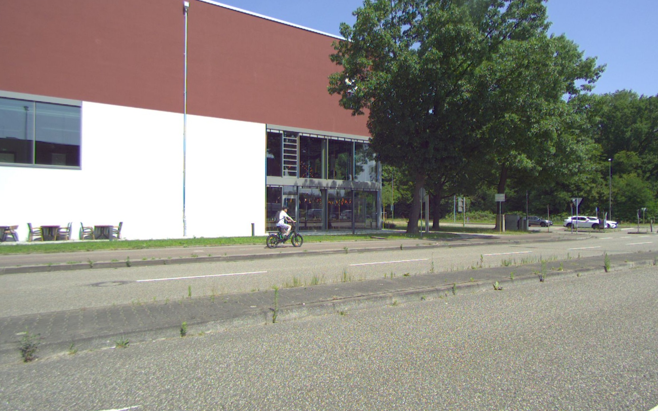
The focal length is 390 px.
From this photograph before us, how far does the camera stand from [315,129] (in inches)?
1121

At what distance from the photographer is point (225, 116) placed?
986 inches

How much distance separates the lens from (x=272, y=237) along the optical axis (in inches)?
625

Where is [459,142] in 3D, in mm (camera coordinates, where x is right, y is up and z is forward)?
(7583, 3534, 22862)

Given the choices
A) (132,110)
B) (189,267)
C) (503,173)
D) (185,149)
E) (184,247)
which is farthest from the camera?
(503,173)

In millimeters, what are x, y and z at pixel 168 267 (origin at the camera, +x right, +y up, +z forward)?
(-4293, -1598, 10287)

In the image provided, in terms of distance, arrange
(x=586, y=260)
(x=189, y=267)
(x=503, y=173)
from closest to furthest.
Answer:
1. (x=586, y=260)
2. (x=189, y=267)
3. (x=503, y=173)

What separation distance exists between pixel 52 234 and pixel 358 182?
65.8 ft

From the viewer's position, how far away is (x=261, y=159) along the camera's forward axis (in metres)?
26.3

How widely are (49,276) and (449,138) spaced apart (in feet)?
64.7

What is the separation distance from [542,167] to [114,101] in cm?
3458

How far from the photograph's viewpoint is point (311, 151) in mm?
33328

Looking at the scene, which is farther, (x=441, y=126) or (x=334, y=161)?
(x=334, y=161)

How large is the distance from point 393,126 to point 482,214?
63.4 metres

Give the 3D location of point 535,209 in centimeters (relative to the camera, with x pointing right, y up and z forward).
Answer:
(3886, -72, 7431)

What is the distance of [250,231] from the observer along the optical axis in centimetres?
2247

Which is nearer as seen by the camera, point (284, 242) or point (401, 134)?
point (284, 242)

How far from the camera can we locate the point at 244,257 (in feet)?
44.2

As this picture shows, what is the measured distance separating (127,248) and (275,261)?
5844 millimetres

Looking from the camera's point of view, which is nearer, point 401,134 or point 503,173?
point 401,134

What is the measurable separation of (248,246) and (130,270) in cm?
568

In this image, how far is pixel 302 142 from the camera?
33246 millimetres

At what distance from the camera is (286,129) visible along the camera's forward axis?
27391mm
